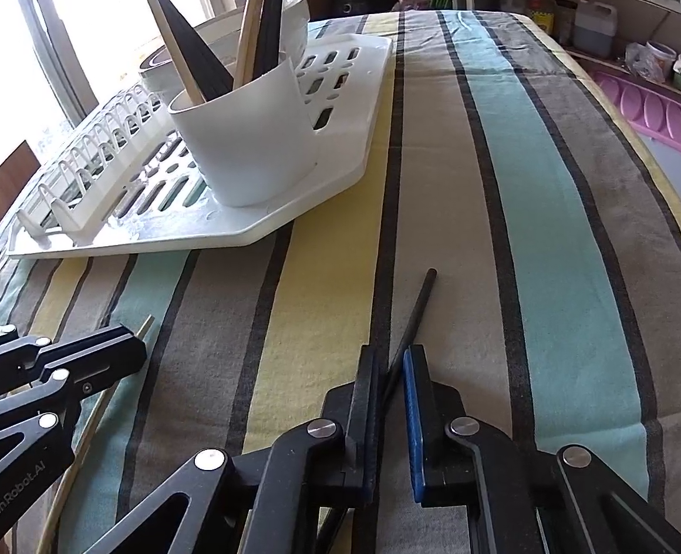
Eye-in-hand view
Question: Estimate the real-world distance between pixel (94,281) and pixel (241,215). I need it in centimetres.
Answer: 12.2 centimetres

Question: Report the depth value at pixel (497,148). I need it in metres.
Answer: 0.188 metres from the camera.

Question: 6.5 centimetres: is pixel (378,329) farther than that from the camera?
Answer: Yes

